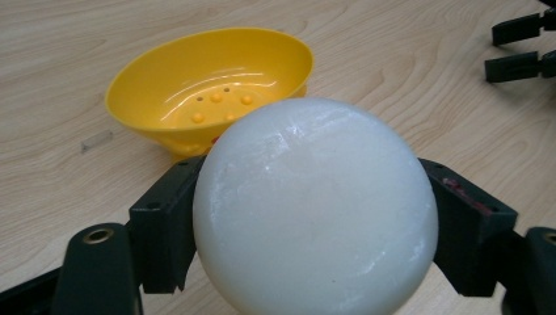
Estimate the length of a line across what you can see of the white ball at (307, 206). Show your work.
Actual span ≈ 6.3 cm
Edge pixels: (194, 206), (436, 206)
Apparent span = 436 - 194 = 242 px
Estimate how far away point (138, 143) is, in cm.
19.9
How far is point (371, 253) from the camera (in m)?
0.065
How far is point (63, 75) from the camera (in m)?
0.223
